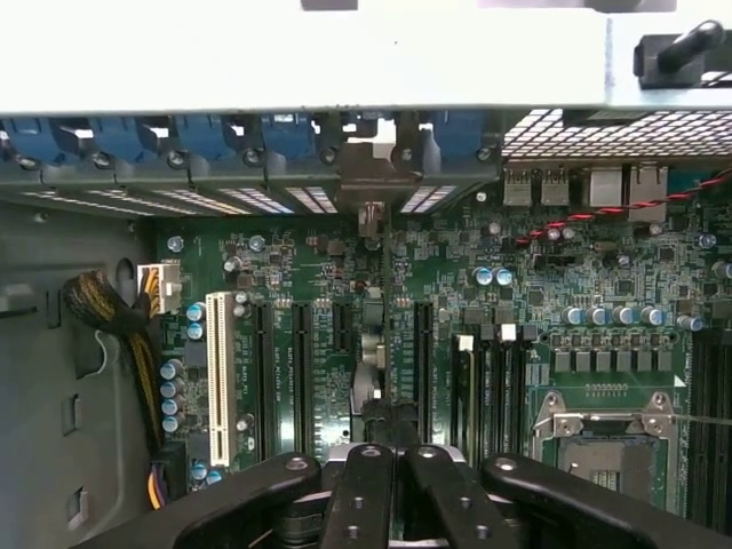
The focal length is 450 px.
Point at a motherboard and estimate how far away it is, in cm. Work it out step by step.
Position in the image: (547, 348)
Endpoints: (162, 328), (698, 354)
Span in the image = sqrt((698 - 162)**2 + (354 - 328)**2) = 537 px
True span ~ 27.7 cm
Depth = focal length * true span / span in the image = 450 * 27.7 / 537 = 23.2 cm
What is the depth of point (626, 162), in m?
0.194
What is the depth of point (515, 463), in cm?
10.3
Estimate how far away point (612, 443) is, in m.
0.230
